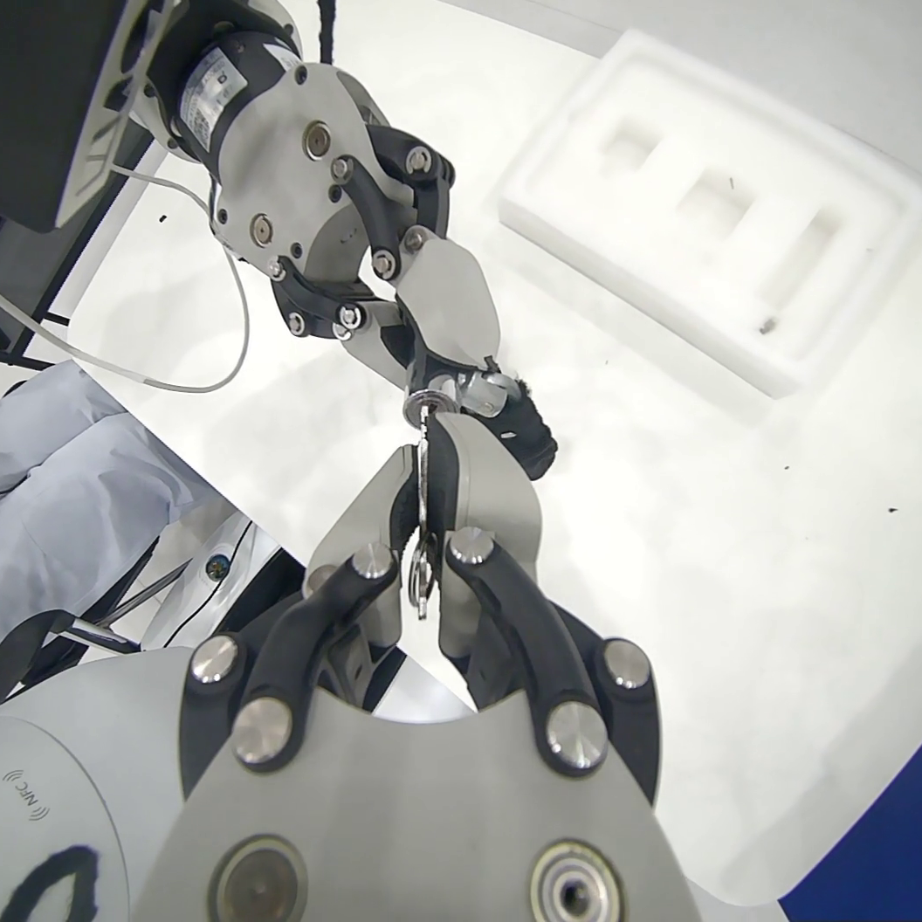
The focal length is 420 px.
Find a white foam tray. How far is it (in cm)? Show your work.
Position in the image: (726, 212)
Opposite edges: (645, 311), (780, 102)
Size in pixels = sqrt((780 - 645)^2 + (311 - 102)^2) = 249 px
True size ≈ 20.6 cm
Depth = focal length * true size / size in pixels = 420 * 20.6 / 249 = 34.7 cm
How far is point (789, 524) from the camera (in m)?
0.33
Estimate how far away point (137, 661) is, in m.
0.38
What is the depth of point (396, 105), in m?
0.44
